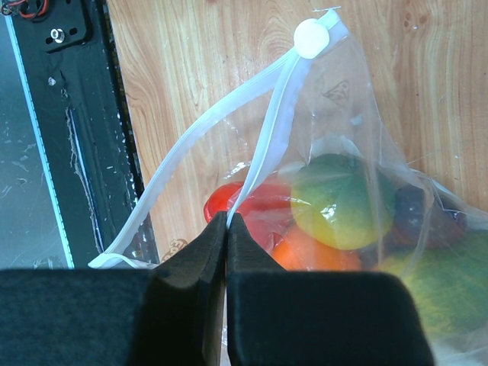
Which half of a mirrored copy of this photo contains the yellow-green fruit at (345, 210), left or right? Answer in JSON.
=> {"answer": "left"}
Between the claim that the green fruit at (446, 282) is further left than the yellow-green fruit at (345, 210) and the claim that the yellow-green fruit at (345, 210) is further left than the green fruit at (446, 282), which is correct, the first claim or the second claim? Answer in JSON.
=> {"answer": "the second claim"}
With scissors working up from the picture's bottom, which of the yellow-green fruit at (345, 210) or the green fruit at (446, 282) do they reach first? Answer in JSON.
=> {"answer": "the green fruit"}
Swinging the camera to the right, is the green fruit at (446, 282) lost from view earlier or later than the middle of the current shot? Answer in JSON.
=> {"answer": "later"}
